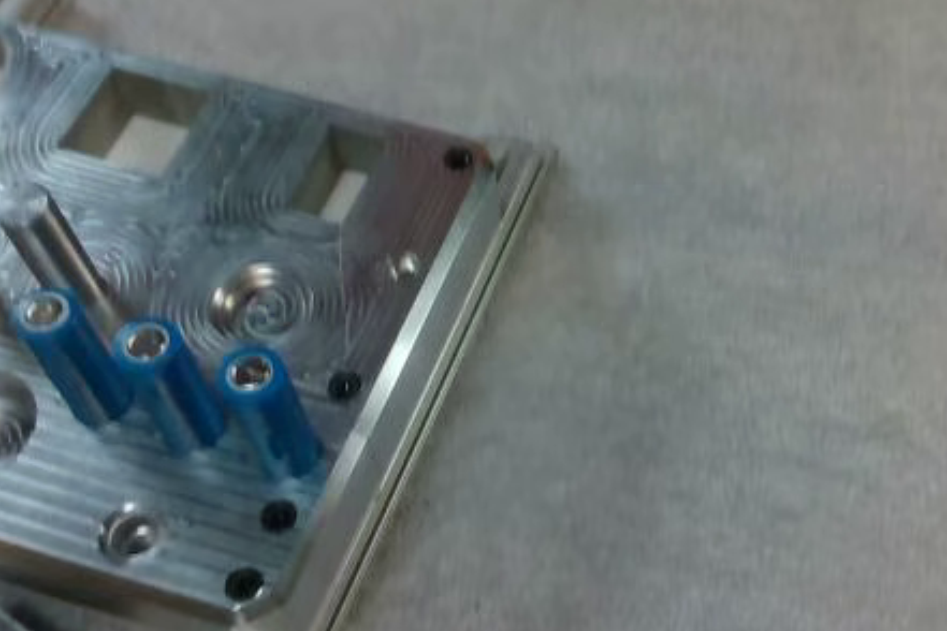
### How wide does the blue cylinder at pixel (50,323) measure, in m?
About 0.018 m, judging by the image.

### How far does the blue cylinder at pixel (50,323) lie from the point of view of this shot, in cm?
I'd say 37.2 cm.

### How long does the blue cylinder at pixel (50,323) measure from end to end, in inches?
It's 1.8 in long.

